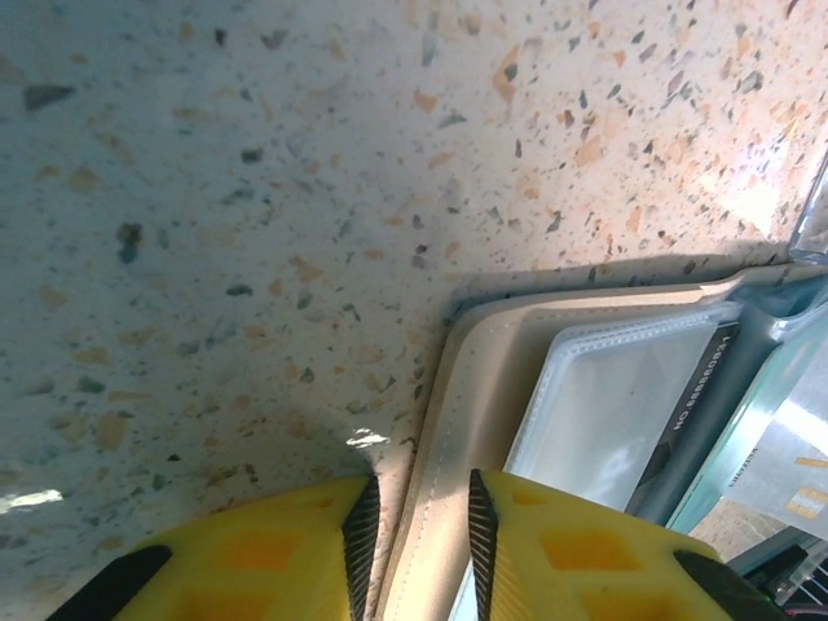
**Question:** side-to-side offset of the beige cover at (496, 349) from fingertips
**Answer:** right by 1.2cm

